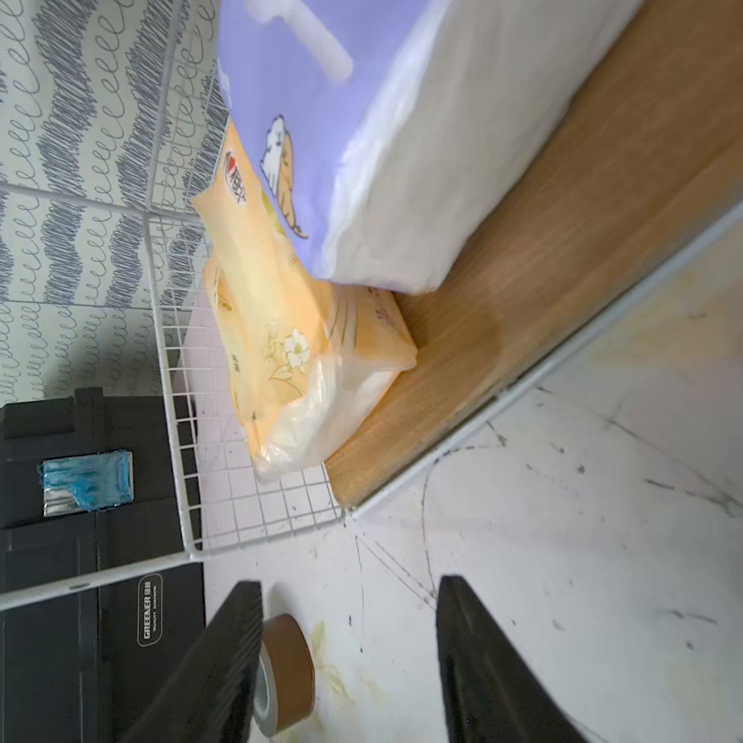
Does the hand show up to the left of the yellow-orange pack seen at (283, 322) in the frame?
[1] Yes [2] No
2
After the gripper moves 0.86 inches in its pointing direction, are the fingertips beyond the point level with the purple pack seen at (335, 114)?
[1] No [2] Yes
1
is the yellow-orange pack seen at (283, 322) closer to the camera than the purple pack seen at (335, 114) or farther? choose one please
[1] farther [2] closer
1
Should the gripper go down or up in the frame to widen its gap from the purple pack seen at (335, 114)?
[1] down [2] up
1
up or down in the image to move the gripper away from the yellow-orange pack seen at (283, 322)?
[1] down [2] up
1
